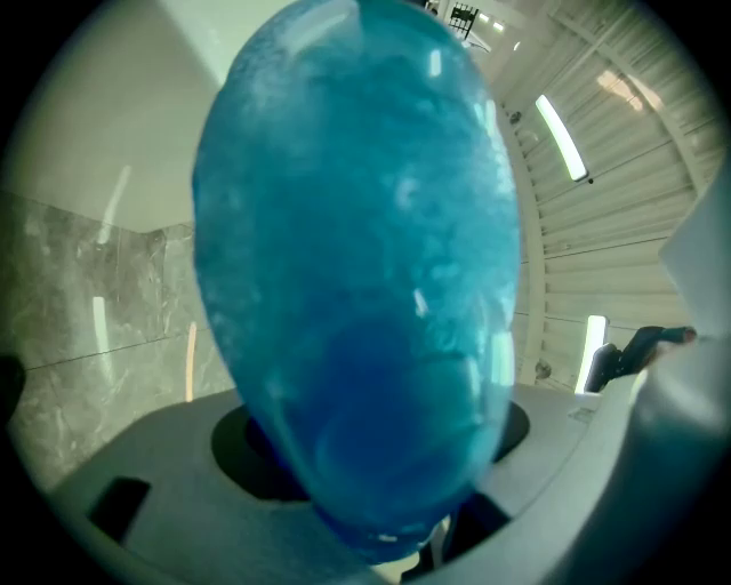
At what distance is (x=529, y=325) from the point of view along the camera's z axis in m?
1.74

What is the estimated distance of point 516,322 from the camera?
6.934 ft

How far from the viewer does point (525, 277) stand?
1827mm

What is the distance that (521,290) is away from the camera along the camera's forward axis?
77.77 inches
